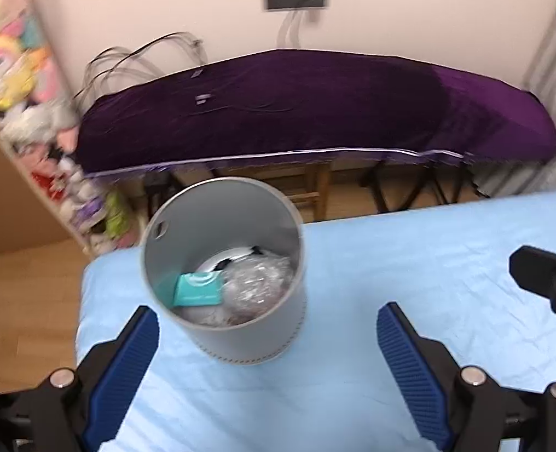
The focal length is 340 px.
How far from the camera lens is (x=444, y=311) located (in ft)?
2.026

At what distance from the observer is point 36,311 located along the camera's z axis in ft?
3.576

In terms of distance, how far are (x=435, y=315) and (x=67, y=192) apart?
0.979 meters

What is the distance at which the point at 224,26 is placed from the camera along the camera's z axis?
742 mm

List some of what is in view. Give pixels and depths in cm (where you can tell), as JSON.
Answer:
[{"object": "purple-covered bench", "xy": [320, 124], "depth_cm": 76.3}, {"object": "grey round bin", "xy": [243, 338]}, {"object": "teal packet", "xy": [198, 291], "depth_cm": 52.1}, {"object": "light blue bed", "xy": [320, 393], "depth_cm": 55.4}]

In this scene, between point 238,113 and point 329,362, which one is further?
point 238,113

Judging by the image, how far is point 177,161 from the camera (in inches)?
30.84

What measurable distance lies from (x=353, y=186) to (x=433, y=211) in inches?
24.52

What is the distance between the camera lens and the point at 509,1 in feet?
2.239

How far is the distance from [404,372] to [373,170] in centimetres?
128.5

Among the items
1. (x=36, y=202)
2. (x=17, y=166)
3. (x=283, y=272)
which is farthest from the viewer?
(x=36, y=202)

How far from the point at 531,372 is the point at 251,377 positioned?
1.994 ft

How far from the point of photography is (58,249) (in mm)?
1231

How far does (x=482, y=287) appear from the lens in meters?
0.635

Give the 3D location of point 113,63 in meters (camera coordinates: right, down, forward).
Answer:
(-0.448, -0.444, 0.755)

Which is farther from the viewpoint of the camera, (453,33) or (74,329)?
(74,329)

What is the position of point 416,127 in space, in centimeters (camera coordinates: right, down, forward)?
(35.3, -24.8, 77.2)

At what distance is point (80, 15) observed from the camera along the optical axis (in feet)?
1.987
